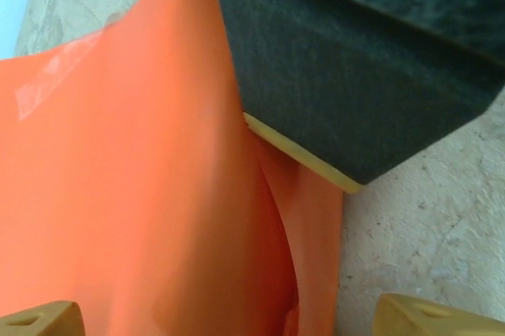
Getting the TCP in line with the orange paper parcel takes 3.9 cm left and 1.0 cm up.
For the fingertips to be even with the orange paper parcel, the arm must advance 4.8 cm.
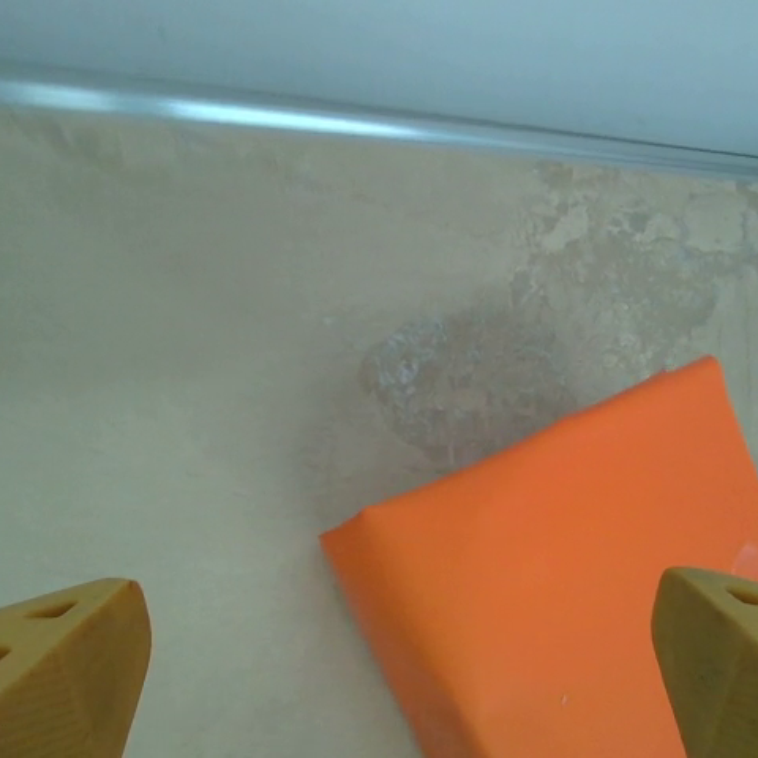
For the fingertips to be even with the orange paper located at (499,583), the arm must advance 7.5 cm.
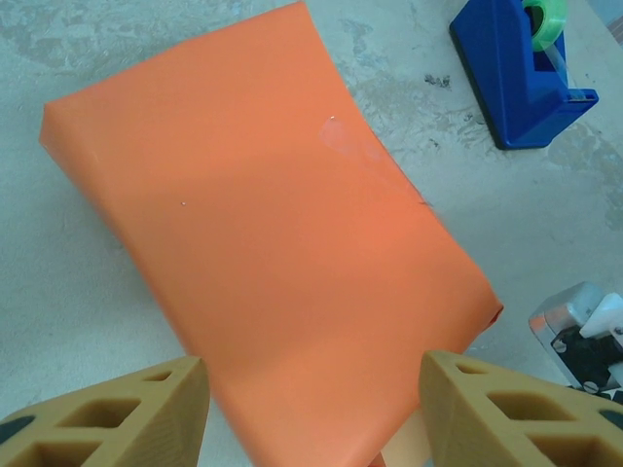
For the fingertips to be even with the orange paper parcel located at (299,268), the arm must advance 8.9 cm.
